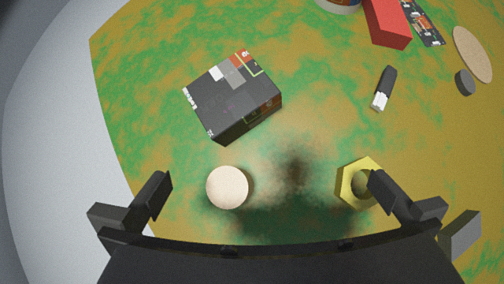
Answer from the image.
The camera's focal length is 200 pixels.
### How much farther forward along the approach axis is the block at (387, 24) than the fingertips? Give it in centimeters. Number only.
10.2

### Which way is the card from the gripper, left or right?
right

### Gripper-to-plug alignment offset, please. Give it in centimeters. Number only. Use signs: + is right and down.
(+11.1, -4.3)

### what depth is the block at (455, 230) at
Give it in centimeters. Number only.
11.0

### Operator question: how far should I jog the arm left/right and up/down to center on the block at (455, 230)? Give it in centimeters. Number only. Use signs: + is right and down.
(+18.9, +6.6)

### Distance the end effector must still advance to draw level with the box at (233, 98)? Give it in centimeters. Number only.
6.2

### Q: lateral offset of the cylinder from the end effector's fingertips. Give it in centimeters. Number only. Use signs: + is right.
-2.7

